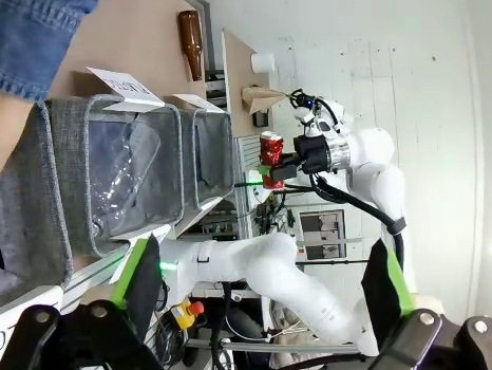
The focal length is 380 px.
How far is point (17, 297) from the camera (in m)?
0.36
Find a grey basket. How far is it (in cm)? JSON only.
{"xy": [159, 199], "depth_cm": 74.0}
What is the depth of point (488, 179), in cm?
277.8
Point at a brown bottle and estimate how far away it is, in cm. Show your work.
Location: (188, 18)
Endpoints: (187, 10), (196, 80)
Size in pixels = sqrt((196 - 187)^2 + (80 - 10)^2) = 71 px
Actual size ≈ 19.7 cm
Depth = focal length * actual size / size in pixels = 380 * 19.7 / 71 = 105.4 cm
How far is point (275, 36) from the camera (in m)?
3.55
